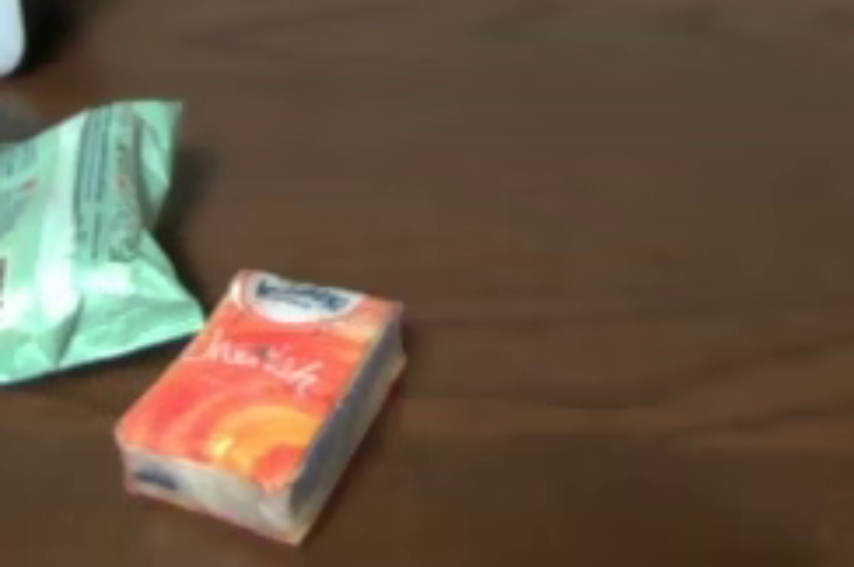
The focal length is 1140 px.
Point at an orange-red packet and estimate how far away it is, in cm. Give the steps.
Position in the image: (239, 432)
Opposite edges: (197, 505), (323, 287)
Apparent size = √((323 - 197)² + (505 - 287)²) = 252 px
True size ≈ 6.9 cm
Depth = focal length · true size / apparent size = 1140 · 6.9 / 252 = 31.2 cm
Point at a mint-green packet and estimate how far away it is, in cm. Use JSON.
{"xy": [61, 292], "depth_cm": 32.8}
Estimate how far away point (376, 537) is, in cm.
28.9
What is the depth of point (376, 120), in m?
0.462
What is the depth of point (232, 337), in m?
0.311
